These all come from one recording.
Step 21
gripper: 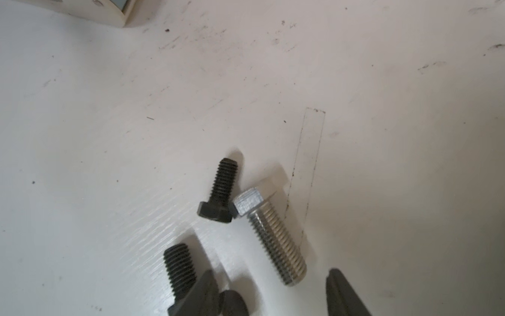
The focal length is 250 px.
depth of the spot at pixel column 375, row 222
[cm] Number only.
13.5
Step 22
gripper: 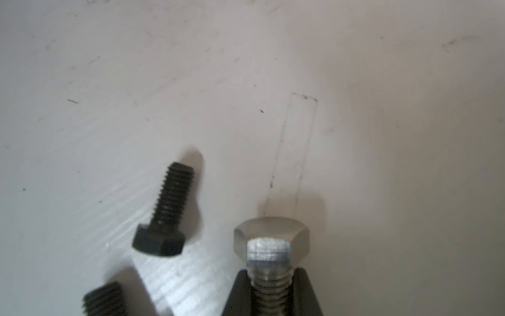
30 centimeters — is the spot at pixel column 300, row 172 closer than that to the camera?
Yes.
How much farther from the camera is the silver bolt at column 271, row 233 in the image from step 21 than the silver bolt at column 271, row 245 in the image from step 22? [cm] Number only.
5.1
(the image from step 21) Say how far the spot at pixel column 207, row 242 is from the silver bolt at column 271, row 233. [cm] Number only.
4.2
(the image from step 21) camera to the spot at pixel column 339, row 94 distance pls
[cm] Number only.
14.7
